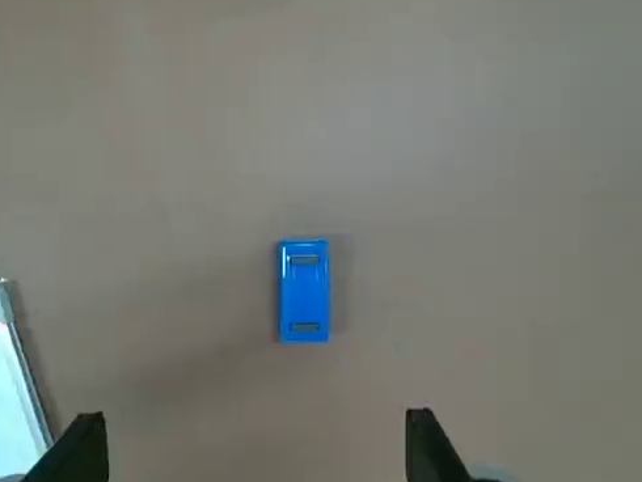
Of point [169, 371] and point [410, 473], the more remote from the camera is point [169, 371].
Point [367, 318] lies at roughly 570 millimetres from the camera.
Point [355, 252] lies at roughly 562 millimetres from the camera.
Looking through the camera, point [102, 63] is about 532 millimetres away.
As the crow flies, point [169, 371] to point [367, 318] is 231 millimetres.
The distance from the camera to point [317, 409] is 578 millimetres.
